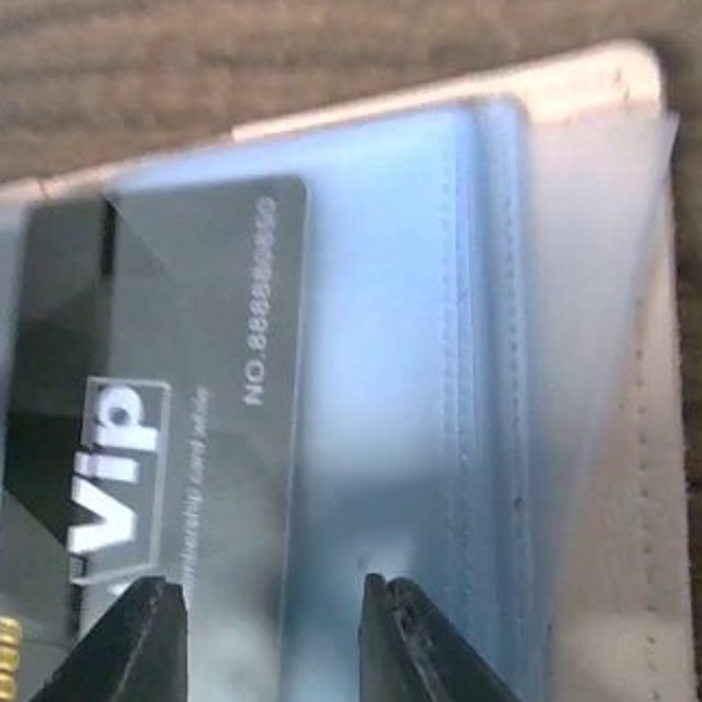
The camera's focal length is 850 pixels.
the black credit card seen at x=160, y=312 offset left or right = Left 1.6 cm.
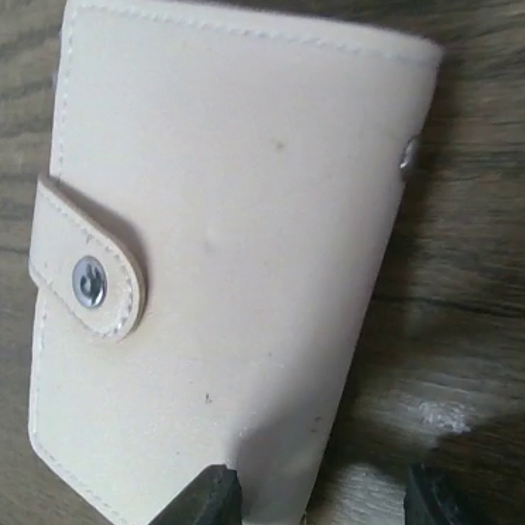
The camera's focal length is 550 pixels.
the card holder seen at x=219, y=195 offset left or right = Left 1.7 cm.
